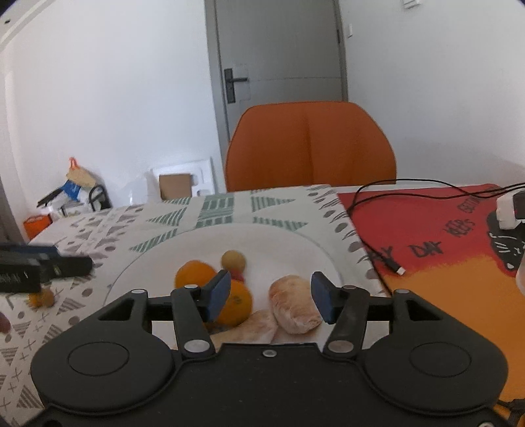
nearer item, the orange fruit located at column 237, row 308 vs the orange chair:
the orange fruit
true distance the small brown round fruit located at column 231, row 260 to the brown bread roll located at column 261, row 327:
8 centimeters
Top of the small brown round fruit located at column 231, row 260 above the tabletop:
3 centimeters
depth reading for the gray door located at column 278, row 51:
130 centimeters
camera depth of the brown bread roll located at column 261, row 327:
17 centimeters
